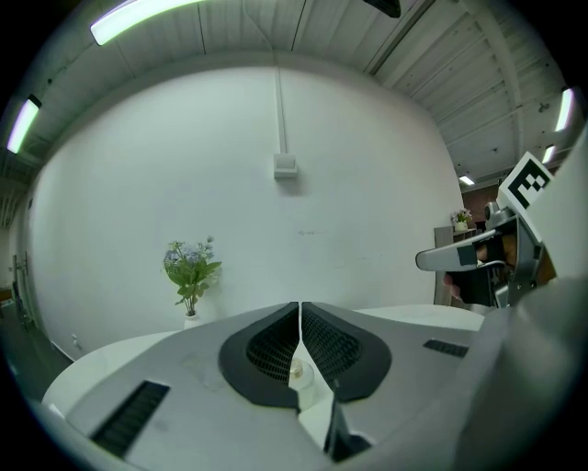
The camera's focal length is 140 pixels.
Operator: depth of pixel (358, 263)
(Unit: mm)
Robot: 558 mm
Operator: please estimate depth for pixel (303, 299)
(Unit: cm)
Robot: 49.4 cm
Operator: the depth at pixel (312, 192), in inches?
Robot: 21.1 in
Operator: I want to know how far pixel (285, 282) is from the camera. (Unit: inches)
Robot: 19.1 in
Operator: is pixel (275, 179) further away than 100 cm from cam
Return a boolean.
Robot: False
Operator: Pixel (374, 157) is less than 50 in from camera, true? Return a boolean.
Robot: True
